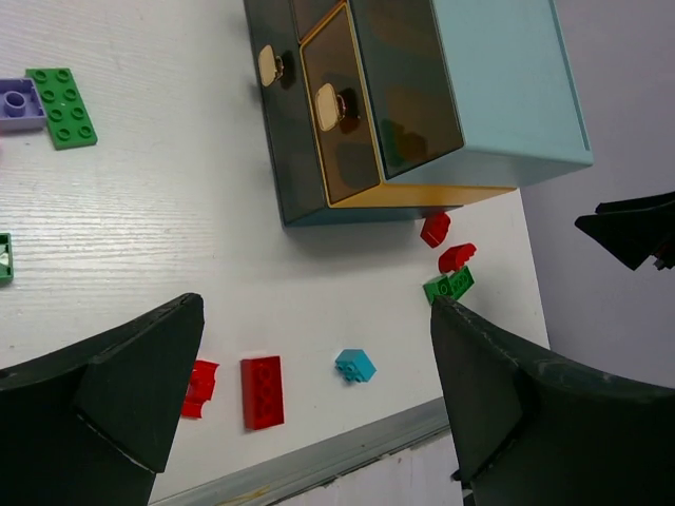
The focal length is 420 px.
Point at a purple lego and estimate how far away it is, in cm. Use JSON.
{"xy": [22, 111], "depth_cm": 31.1}
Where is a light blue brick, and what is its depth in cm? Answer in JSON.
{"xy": [354, 366], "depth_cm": 45.1}
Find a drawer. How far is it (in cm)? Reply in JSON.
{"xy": [335, 90], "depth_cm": 36.8}
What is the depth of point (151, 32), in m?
0.403
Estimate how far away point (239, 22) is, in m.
0.471
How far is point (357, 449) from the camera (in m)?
0.470
